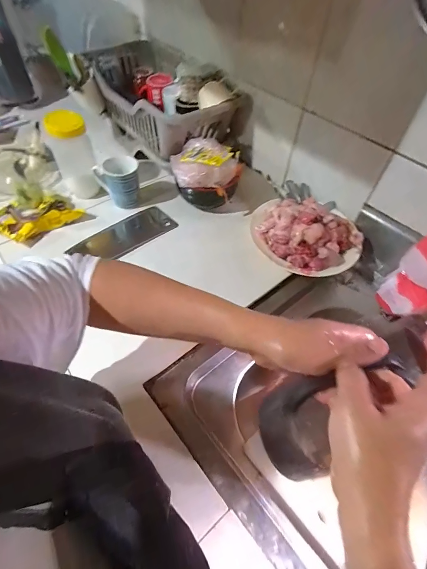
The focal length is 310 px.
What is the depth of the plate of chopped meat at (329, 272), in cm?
60.0
